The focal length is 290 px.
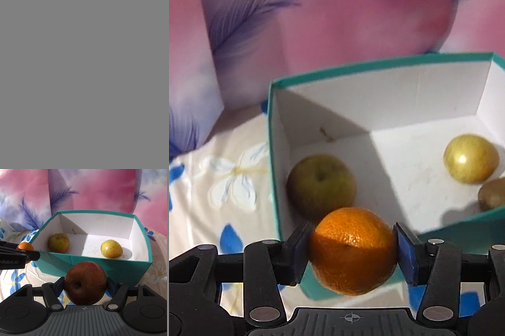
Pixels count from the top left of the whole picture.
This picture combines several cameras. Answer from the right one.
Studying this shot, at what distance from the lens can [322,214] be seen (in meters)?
0.277

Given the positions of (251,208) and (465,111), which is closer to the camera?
(251,208)

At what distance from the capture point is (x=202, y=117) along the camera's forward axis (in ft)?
1.229

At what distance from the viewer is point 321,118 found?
0.355 meters

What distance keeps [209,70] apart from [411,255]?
0.344 meters

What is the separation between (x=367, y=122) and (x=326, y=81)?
0.280 ft

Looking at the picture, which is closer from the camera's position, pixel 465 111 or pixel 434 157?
pixel 434 157

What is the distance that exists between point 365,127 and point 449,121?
4.85 inches

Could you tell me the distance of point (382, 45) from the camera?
460 millimetres

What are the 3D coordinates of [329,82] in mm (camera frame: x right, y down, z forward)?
(-9, -95, 318)

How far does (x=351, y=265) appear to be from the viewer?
124 millimetres

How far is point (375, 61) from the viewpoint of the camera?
31.0cm

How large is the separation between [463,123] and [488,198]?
14.3cm

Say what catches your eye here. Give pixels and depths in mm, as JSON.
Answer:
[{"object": "greenish apple", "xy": [322, 187], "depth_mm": 272}, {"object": "yellow apple", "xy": [469, 156], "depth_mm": 289}, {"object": "orange mandarin", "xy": [353, 250], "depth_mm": 125}, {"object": "teal box", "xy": [468, 235], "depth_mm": 196}]

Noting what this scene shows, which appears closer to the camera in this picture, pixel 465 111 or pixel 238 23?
pixel 238 23

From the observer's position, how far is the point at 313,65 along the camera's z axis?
0.443 metres

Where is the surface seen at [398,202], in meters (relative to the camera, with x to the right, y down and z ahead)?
(0.067, 0.038, 0.316)

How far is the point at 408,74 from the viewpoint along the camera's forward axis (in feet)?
1.080
